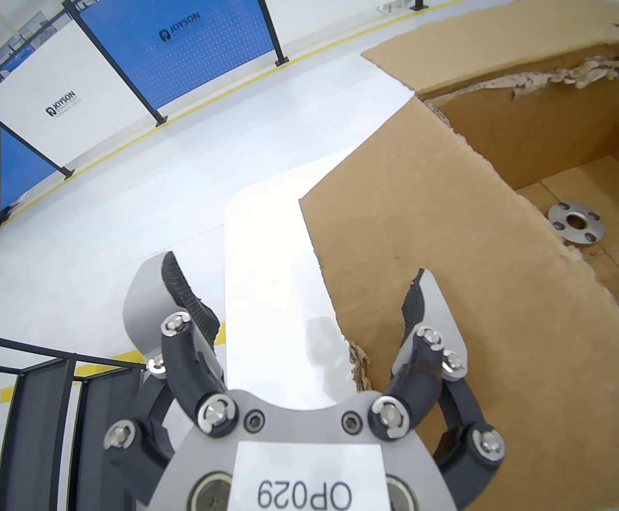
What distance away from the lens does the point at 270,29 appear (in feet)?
6.62

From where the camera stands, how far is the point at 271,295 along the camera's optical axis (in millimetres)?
301

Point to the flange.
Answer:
[576, 226]

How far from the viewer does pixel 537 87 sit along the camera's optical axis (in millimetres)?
159

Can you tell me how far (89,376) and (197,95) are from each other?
2633mm

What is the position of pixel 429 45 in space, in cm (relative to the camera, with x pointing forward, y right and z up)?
(18.9, 11.4, 19.0)

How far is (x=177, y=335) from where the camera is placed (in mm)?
80

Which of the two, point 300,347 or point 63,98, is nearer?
point 300,347

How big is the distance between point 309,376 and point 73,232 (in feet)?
8.41

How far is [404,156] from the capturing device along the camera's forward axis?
0.496 feet

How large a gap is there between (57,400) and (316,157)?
1.57 metres

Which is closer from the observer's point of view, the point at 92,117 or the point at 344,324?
the point at 344,324

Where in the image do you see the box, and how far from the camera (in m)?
(435, 241), 0.122 m

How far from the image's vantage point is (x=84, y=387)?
101.6 centimetres

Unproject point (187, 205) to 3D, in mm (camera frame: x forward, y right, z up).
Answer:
(1563, -767, 375)

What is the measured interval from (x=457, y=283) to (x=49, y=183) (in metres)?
4.04

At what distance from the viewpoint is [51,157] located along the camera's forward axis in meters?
2.36

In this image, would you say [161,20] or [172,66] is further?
[172,66]

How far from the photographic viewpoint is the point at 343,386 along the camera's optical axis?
23.0 cm
